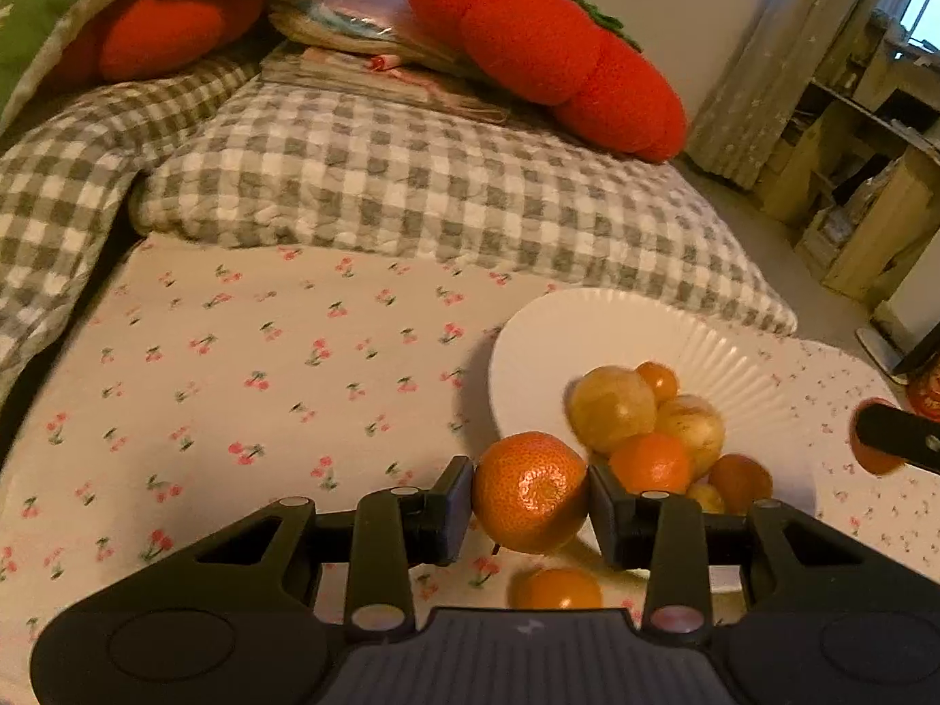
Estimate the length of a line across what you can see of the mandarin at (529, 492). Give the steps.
Physical span ~ 3.5 cm
Edges: (529, 432), (529, 554)
Span in pixels = 554 - 432 = 122 px
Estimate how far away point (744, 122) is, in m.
1.928
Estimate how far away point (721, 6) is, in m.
1.756
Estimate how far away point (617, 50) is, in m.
0.427
